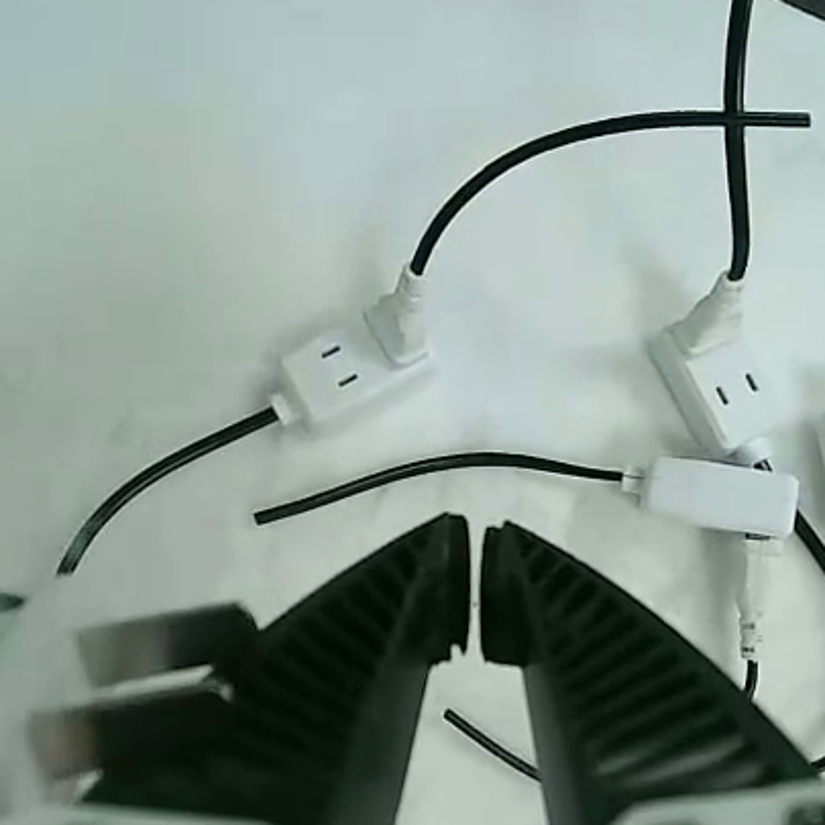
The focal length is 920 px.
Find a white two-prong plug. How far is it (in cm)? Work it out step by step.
Location: (365, 359)
Edge pixels: (282, 421), (423, 317)
Size in the image = √((423 − 282)² + (421 − 317)²) = 175 px
Actual size ≈ 6.5 cm
Depth = focal length × actual size ÷ size in the image = 920 × 6.5 ÷ 175 = 34.2 cm
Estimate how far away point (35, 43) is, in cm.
39.1
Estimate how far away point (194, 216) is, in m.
0.37
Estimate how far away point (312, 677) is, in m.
0.10
